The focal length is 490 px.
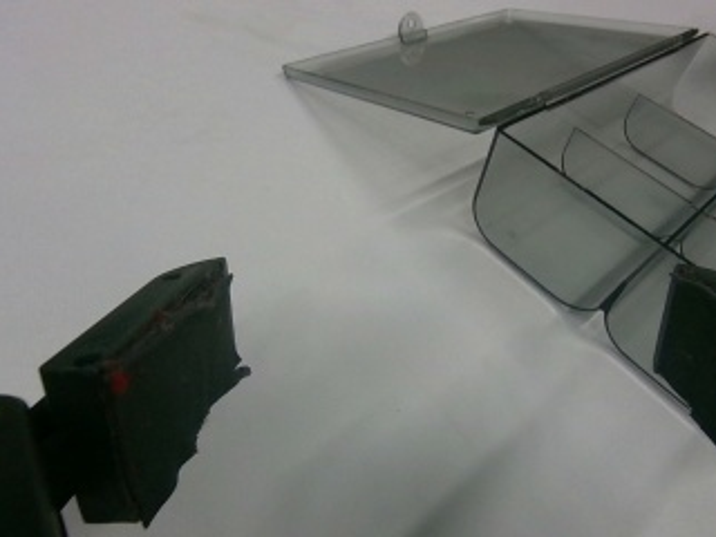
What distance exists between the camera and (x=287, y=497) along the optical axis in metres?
0.12

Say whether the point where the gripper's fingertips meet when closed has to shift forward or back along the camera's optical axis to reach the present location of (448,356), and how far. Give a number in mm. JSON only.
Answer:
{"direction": "forward", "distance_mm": 38}

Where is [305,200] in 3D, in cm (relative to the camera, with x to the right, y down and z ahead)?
(-2.0, -2.6, 19.0)

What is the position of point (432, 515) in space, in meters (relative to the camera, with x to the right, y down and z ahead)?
(0.019, 0.062, 0.120)

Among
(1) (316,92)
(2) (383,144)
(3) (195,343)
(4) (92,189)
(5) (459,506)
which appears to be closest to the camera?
(3) (195,343)

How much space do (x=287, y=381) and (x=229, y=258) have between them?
5.0 centimetres

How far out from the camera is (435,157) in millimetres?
216

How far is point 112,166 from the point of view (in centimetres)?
19.1

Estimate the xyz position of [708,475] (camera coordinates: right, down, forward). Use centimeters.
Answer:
(10.2, 6.0, 13.2)

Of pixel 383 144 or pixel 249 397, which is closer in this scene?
pixel 249 397

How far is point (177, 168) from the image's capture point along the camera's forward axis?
0.19 metres

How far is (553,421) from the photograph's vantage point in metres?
0.14

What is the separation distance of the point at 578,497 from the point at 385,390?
6.0 centimetres

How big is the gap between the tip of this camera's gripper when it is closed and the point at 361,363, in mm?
44

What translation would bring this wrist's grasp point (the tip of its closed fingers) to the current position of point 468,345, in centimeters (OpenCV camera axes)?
(1.6, 1.7, 4.2)

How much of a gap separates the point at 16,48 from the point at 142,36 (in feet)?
0.17

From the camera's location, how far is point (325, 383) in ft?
0.46

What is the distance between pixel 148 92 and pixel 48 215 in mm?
81

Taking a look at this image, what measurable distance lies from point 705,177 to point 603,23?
0.579ft

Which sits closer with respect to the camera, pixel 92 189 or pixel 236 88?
pixel 92 189

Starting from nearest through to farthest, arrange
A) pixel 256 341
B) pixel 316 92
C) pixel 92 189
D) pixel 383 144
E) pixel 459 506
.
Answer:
pixel 459 506
pixel 256 341
pixel 92 189
pixel 383 144
pixel 316 92

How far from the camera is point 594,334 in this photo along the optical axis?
0.526ft

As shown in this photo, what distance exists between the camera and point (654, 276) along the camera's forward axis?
0.438ft

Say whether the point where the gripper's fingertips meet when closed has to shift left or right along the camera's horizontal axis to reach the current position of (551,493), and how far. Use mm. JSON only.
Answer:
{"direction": "right", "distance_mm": 32}

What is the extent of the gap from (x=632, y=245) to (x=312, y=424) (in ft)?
0.34

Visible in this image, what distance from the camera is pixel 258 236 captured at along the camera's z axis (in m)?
0.17

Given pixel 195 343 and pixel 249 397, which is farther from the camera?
pixel 249 397
